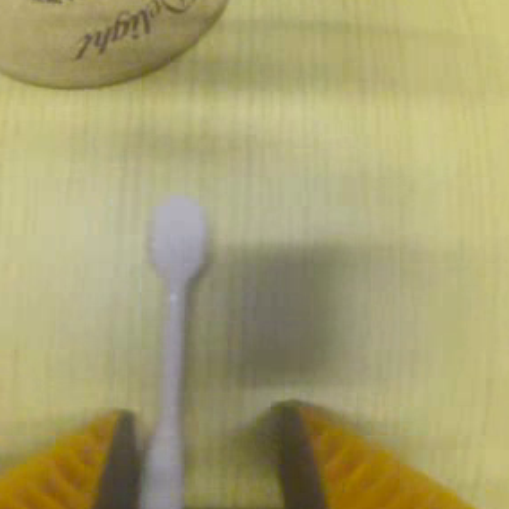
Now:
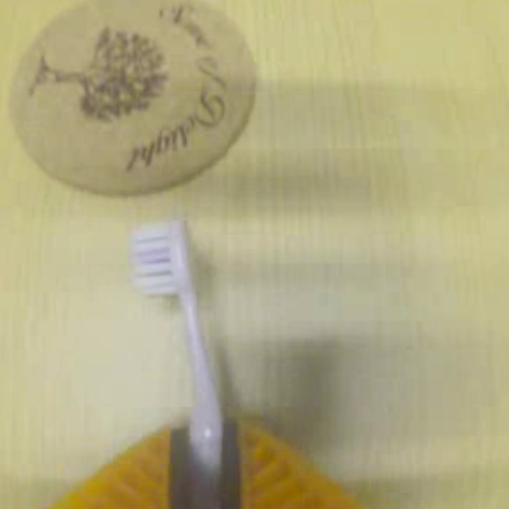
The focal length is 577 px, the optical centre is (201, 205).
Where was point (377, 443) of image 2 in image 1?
[358, 390]
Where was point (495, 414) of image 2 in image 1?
[494, 363]
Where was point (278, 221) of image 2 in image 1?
[252, 122]
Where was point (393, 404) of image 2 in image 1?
[379, 344]
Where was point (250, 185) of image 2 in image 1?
[221, 78]
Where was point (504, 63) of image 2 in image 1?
out of view
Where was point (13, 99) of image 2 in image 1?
out of view
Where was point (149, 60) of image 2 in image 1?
out of view
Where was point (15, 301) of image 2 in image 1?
out of view
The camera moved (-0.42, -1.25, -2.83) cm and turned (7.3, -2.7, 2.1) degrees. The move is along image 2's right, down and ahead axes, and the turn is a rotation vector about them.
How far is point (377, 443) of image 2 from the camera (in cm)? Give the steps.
In image 1: (358, 390)
Lens distortion: too large to triangulate
Estimated depth ≈ 16.2 cm
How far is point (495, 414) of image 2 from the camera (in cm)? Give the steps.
In image 1: (494, 363)
Lens distortion: too large to triangulate
Estimated depth ≈ 16.2 cm
